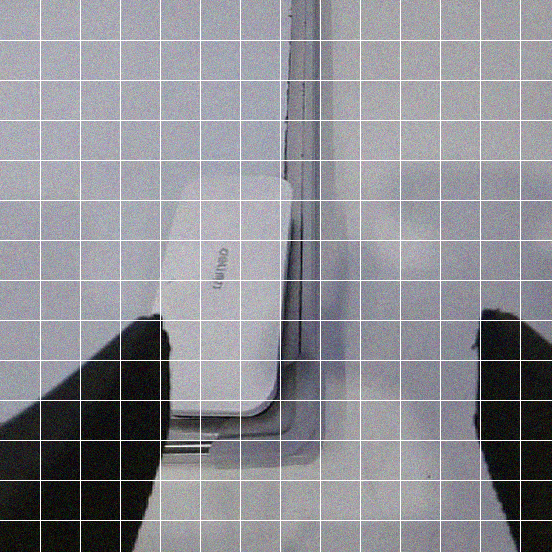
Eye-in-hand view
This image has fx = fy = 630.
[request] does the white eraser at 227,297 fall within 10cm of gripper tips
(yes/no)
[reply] No.
